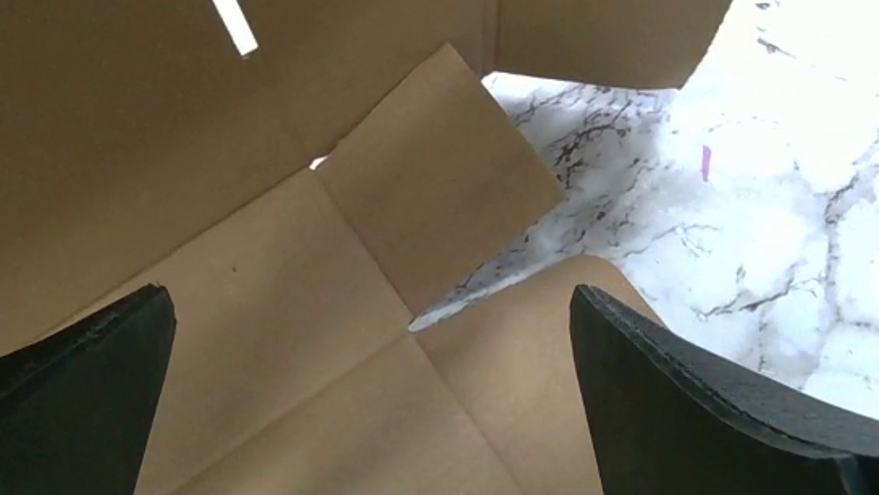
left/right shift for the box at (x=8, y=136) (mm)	69 left
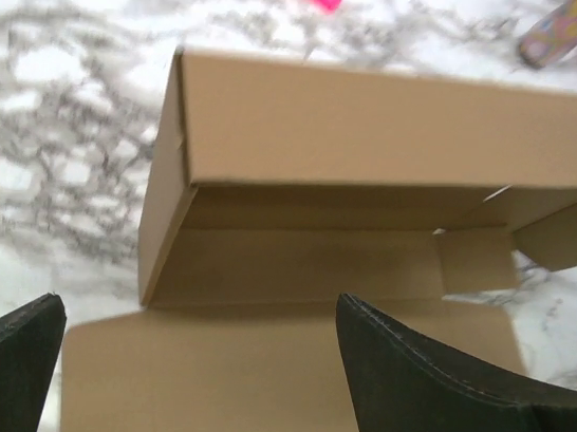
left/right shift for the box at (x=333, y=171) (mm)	50 right
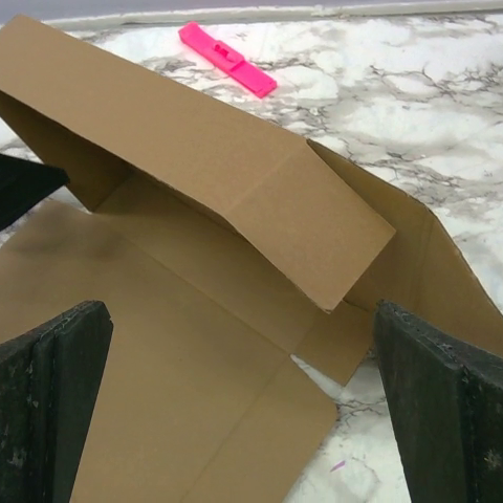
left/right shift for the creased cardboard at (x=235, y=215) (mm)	3 left
